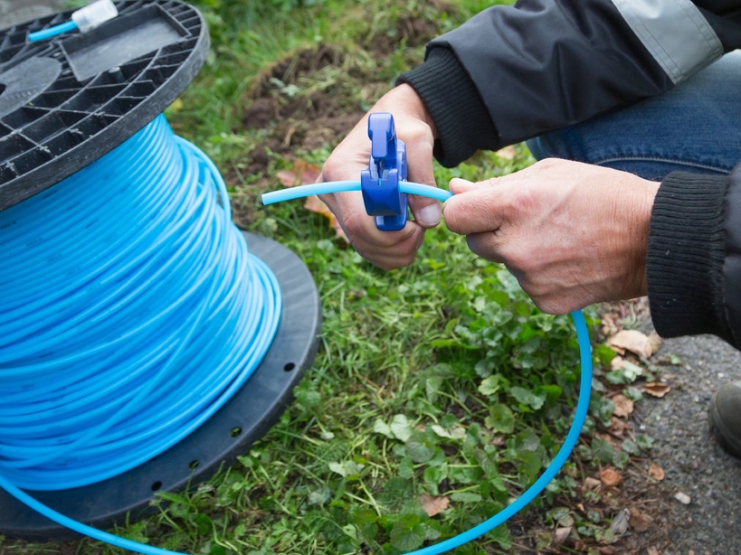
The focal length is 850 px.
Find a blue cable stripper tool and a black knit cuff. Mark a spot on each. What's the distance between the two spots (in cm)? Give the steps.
Blue cable stripper tool: at (384, 175), depth ≈ 58.7 cm
Black knit cuff: at (688, 256), depth ≈ 54.7 cm
Offset in the image plane ≈ 20.3 cm
Depth offset = 58.7 − 54.7 = 4.0 cm
Straight-line distance = √(offset in the image plane² + depth offset²) = √(20.3² + 4.0²) = 20.7 cm
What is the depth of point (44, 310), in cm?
73.8
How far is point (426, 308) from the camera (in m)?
0.98
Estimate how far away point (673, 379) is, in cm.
91.3
